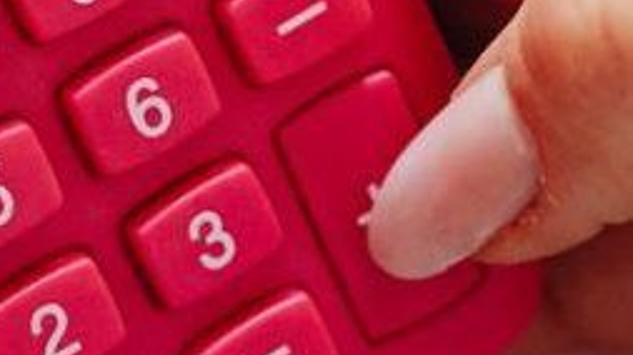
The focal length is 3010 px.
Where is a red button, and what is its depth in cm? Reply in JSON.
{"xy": [346, 198], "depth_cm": 25.1}
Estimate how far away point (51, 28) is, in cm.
24.1
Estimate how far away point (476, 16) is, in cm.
27.8
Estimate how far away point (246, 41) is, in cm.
24.5
